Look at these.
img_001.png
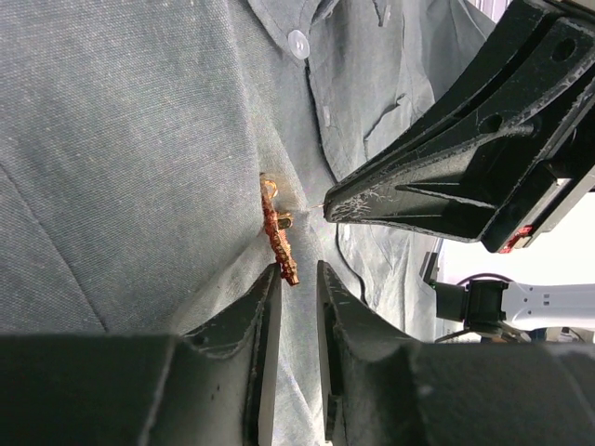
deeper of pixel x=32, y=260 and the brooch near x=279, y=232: brooch near x=279, y=232
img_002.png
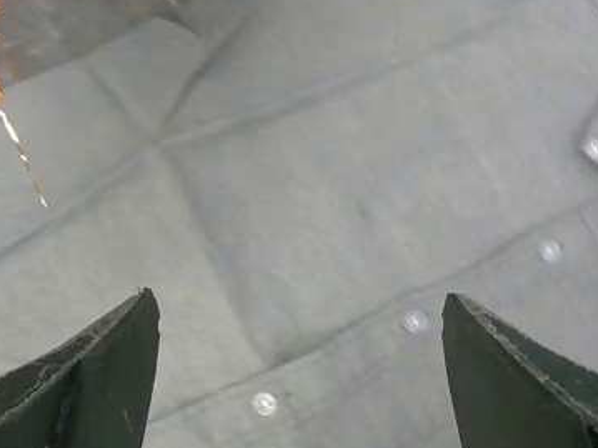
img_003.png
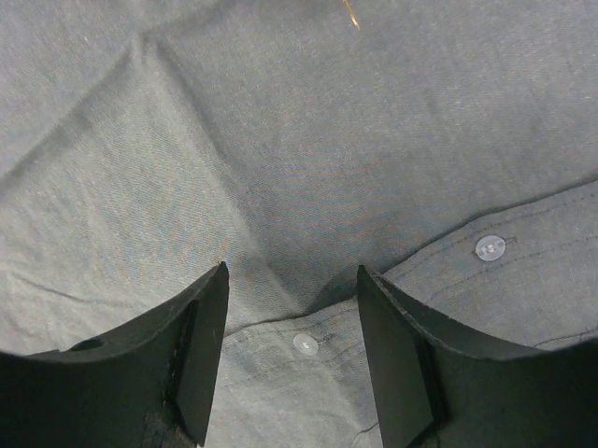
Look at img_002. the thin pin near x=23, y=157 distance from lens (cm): 33
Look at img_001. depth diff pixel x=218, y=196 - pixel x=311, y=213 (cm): -8
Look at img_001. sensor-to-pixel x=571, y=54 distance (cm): 13
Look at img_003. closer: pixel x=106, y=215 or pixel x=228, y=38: pixel x=228, y=38
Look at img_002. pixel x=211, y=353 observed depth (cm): 33
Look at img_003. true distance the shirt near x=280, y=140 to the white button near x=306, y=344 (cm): 9
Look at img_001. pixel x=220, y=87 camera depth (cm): 12
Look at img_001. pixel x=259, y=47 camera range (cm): 14
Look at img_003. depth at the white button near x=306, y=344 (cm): 16
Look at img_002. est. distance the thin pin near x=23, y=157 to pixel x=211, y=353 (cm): 14
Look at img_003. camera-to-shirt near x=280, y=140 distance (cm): 15
